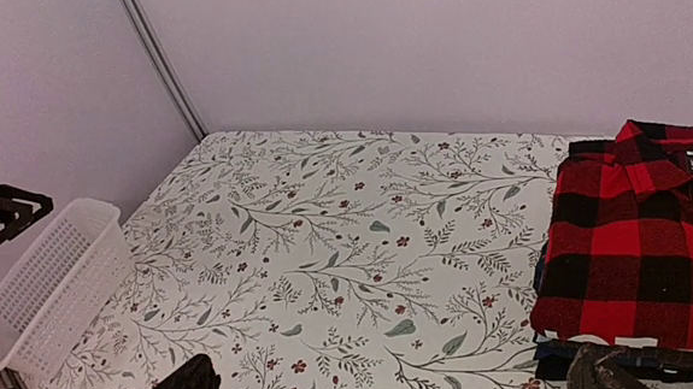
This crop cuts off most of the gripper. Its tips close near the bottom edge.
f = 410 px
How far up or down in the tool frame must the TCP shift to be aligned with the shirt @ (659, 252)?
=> 7.2 cm down
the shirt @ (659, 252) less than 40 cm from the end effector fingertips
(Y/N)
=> Y
